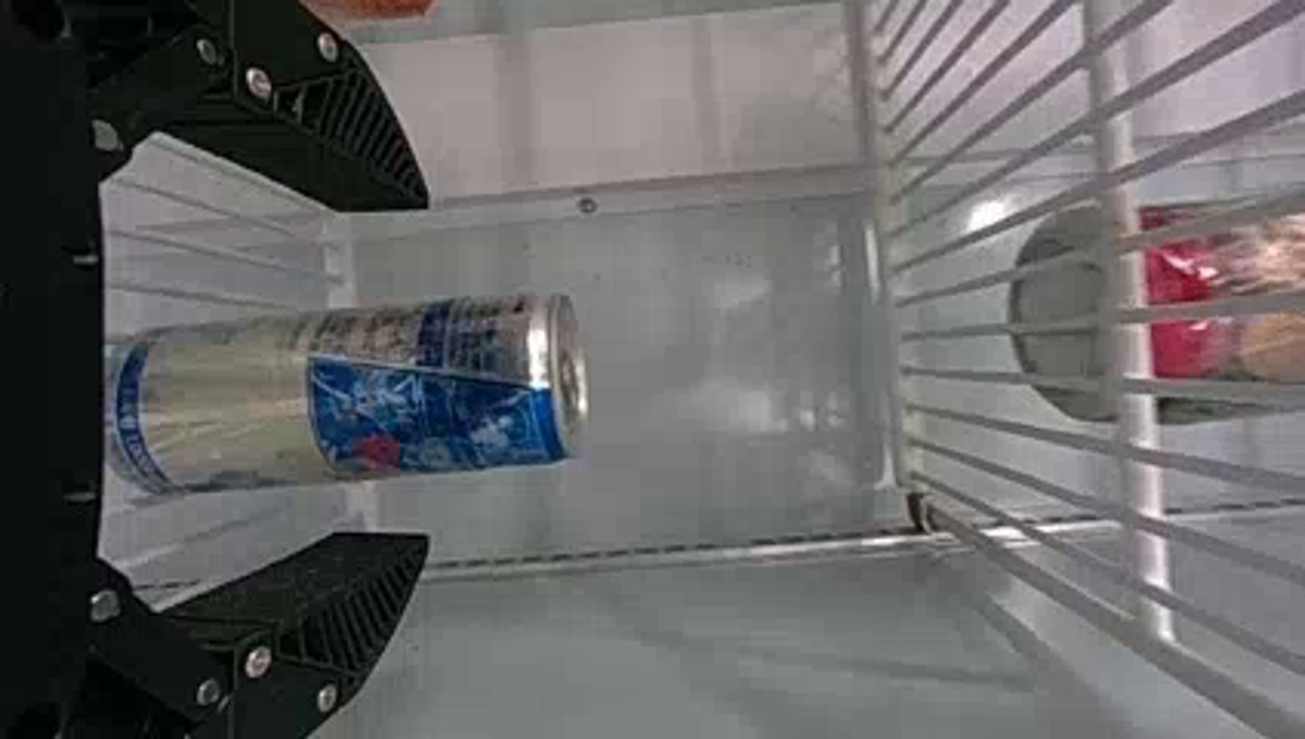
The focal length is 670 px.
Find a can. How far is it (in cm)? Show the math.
Pixel: (432, 389)
Endpoints: (337, 313), (352, 479)
Span in pixels = √((352 − 337)² + (479 − 313)²) = 167 px
Physical span ≈ 4.8 cm
Distance from the camera = focal length × physical span ÷ span in pixels = 670 × 4.8 ÷ 167 = 19.3 cm
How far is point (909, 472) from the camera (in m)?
0.326
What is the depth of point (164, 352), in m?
0.191
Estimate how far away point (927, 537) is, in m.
0.309
